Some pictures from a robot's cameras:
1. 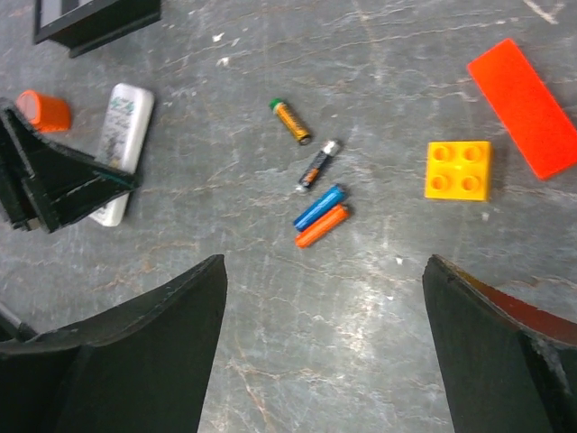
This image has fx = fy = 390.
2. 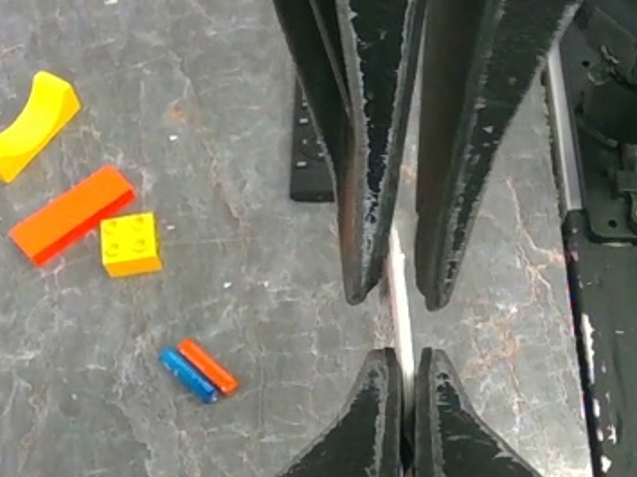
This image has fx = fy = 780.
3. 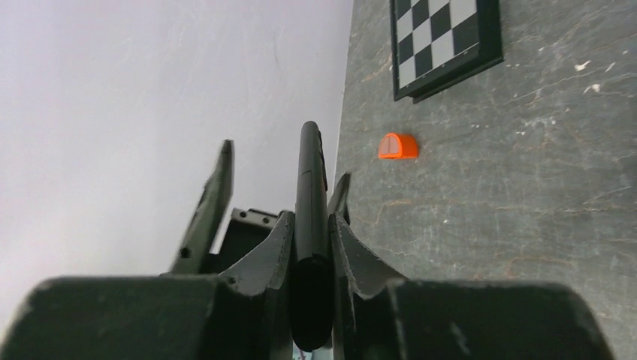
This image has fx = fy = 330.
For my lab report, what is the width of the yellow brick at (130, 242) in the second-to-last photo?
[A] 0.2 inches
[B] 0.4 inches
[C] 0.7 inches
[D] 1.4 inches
D
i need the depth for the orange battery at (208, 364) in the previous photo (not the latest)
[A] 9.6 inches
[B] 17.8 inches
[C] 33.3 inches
B
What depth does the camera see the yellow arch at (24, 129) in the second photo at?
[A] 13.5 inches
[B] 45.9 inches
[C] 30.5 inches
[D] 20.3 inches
D
